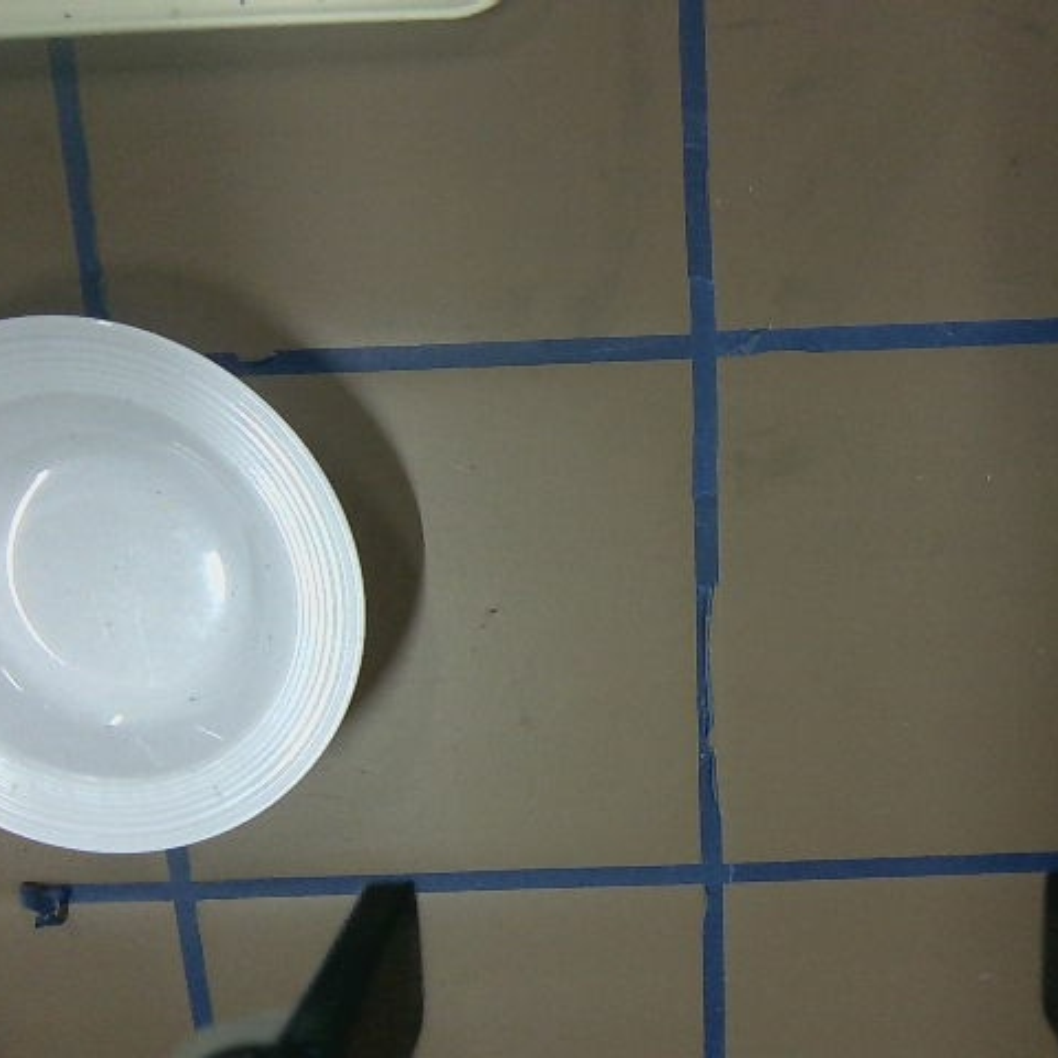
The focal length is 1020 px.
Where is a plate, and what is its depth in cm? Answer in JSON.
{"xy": [124, 585], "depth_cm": 43.2}
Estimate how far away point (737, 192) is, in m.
0.402
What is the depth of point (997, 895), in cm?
47.2
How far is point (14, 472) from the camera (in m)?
0.414
